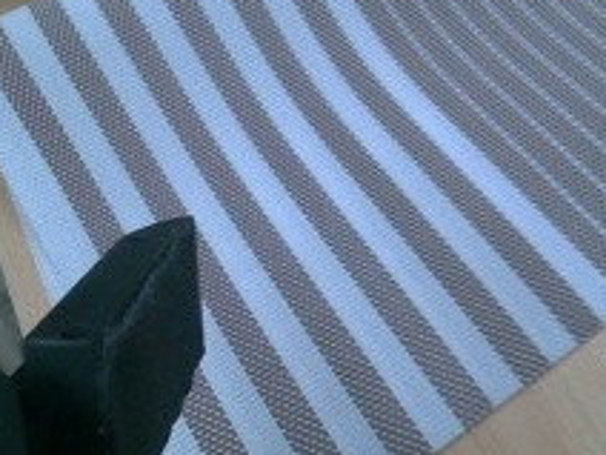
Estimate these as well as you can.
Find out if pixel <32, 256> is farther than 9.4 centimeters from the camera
Yes
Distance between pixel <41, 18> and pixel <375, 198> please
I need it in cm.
Best guess: 14.5 centimeters.
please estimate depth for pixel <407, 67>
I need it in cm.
Maybe 24.6 centimeters.
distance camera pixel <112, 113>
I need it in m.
I'd estimate 0.239 meters.
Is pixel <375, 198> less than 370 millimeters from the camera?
Yes
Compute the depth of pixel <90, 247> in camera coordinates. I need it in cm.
Maybe 22.4 centimeters.
